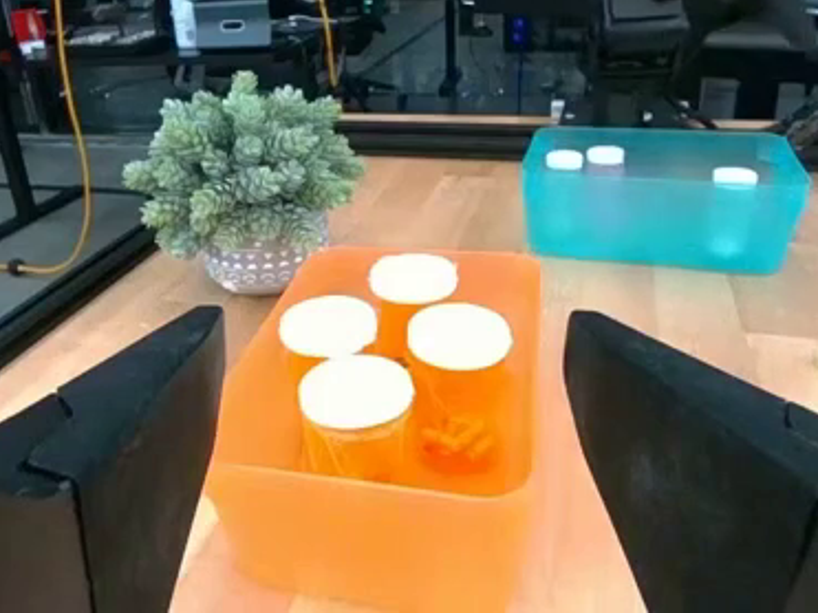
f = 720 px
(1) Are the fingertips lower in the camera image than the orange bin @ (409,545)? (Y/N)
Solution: N.
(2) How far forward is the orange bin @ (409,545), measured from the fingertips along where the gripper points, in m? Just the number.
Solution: 0.098
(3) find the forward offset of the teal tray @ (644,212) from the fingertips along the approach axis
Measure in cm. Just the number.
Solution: 36.1
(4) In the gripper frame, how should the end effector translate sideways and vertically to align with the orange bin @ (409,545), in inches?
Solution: 0.6 right, then 5.3 down
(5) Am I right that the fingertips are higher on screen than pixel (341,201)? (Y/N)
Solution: N.
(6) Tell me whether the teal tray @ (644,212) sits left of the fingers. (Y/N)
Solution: N.
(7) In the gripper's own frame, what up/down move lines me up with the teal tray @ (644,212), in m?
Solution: 0.103 down
